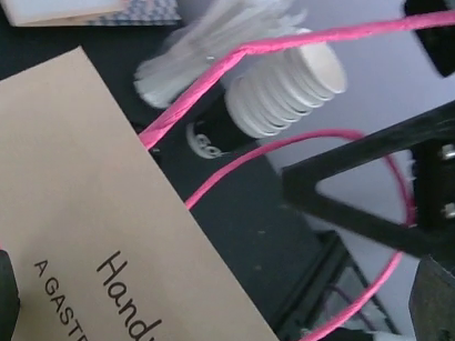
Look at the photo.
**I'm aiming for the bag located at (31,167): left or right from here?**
Left.

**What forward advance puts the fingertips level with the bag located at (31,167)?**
0.026 m.

